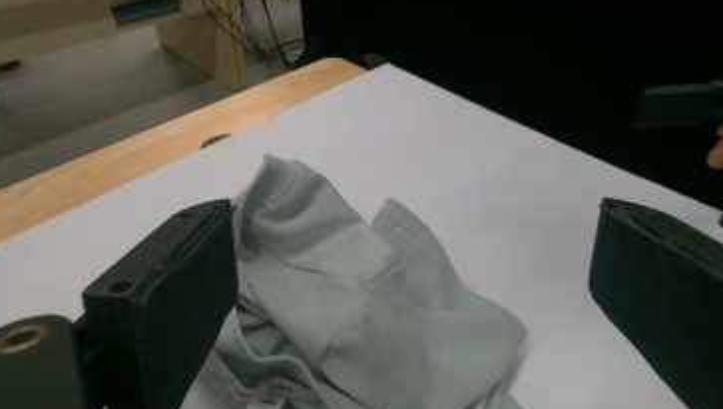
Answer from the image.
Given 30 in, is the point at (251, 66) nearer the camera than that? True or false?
false

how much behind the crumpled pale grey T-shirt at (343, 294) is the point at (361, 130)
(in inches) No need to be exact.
Around 10 in, I think.

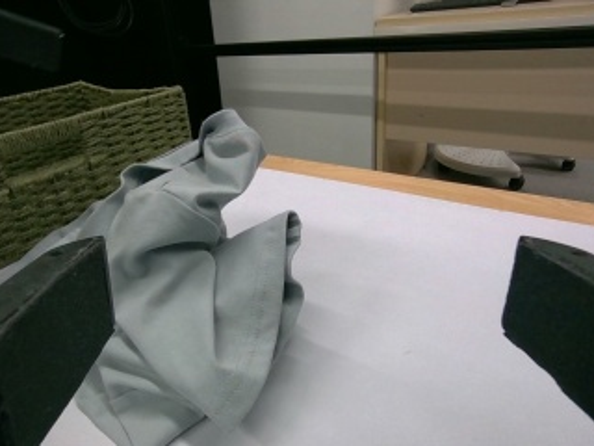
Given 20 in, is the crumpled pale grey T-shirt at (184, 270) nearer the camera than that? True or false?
true

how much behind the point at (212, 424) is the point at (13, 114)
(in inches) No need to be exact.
Around 13 in, I think.

